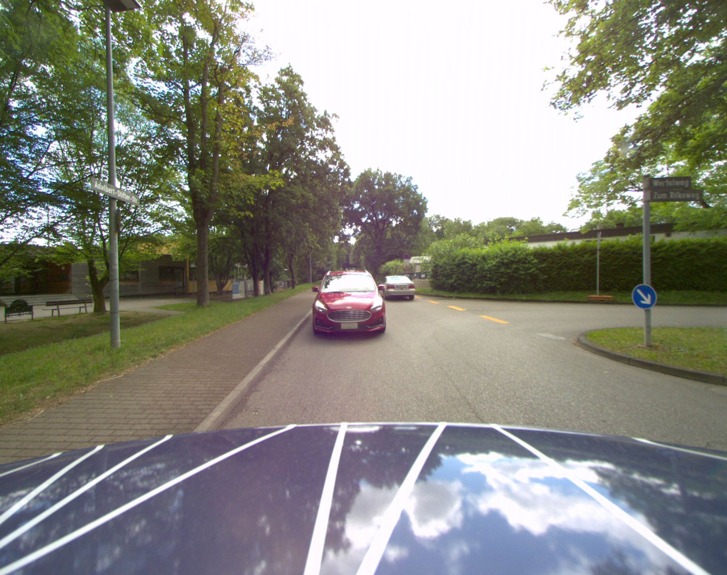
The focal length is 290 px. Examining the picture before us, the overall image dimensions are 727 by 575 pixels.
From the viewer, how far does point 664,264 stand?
1346 cm

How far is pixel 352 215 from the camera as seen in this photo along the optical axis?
4478 cm

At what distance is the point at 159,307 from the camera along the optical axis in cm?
1996

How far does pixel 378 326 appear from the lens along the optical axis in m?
7.28

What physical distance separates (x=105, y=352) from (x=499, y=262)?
16.2 meters

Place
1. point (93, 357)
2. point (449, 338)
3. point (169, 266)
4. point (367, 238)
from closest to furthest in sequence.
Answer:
point (93, 357), point (449, 338), point (169, 266), point (367, 238)

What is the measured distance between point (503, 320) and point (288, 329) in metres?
6.88

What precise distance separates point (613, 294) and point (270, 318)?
602 inches

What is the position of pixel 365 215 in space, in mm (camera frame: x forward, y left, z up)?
(53609, -130, 13236)

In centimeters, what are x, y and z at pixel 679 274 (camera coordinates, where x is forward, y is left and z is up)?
(1330, -1336, 60)

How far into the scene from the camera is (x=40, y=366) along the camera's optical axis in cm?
457

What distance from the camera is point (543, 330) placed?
830 cm

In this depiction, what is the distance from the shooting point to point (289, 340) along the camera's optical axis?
7012 mm

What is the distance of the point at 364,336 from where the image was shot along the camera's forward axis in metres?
7.74

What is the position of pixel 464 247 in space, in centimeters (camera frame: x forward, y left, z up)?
(2058, -690, 278)

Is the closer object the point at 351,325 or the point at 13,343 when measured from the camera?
the point at 351,325

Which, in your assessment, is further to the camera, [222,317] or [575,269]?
[575,269]

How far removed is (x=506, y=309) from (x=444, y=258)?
7464mm

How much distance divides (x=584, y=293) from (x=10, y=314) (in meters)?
29.9

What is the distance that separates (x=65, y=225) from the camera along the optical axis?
11.4 meters

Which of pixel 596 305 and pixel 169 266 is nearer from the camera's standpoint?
pixel 596 305

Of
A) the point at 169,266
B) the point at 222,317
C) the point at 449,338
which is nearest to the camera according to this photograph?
the point at 449,338

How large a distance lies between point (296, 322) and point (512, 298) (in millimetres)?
11476
